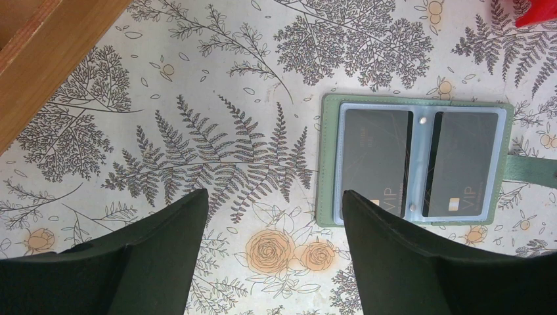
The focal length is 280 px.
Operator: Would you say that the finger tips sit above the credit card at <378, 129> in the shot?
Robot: No
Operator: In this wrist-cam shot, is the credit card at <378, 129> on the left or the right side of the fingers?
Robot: right
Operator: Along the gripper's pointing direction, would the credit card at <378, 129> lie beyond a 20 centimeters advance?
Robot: No
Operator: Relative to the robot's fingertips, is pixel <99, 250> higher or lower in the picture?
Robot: Lower
